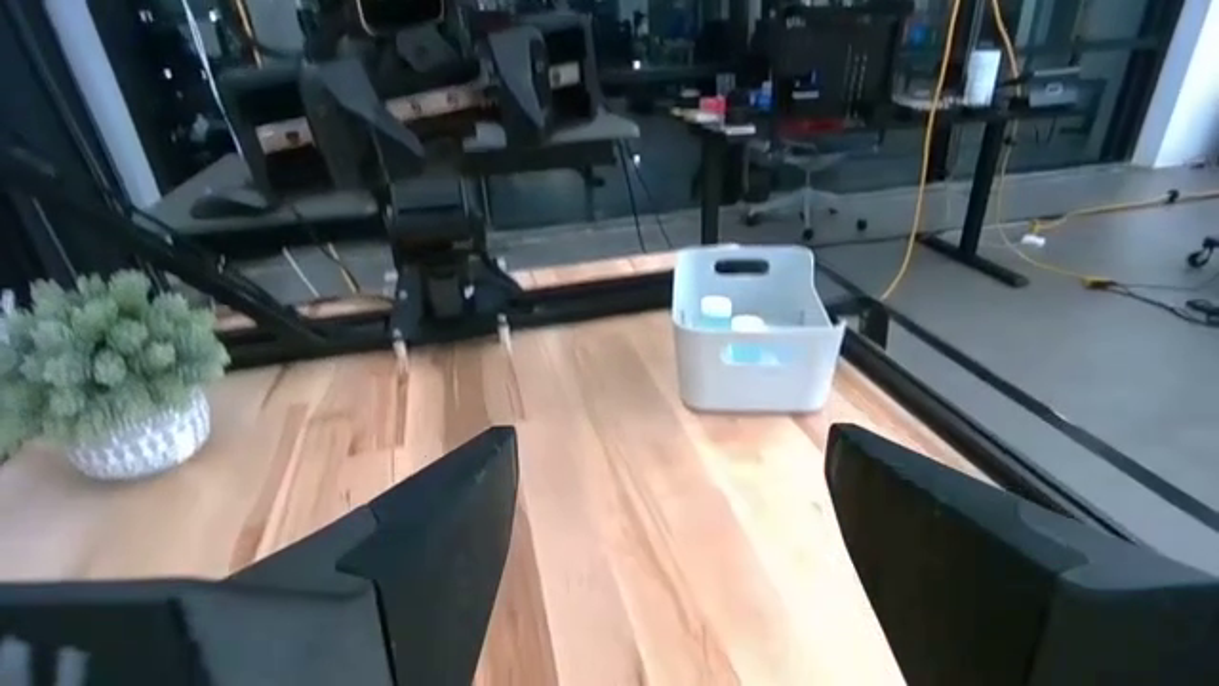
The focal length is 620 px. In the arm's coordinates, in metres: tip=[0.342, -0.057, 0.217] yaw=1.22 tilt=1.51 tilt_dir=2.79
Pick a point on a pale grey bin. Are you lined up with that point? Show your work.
Pale grey bin: at (757, 334)
Where the gripper would land if lowered vertically: below the picture
Error right in the picture ≈ 0.089 m
Error up in the picture ≈ 0.350 m
Picture right, in the arm's axes = (cos(yaw), sin(yaw)) = (cos(1.22), sin(1.22)) = (0.344, 0.939)
Picture up, in the arm's axes = (-sin(yaw), cos(yaw)) = (-0.939, 0.344)
Move = error right × picture right + error up × picture up = 0.089 × (0.344, 0.939) + 0.350 × (-0.939, 0.344) = (-0.298, 0.204) m
Goal = tip + move = (0.342, -0.057) + (-0.298, 0.204) = (0.044, 0.147) m
Length of the move = √((-0.298)² + 0.204²) = 0.361 m
Lined up (within 0.02 m)? 0.361 ≥ 0.02, so no
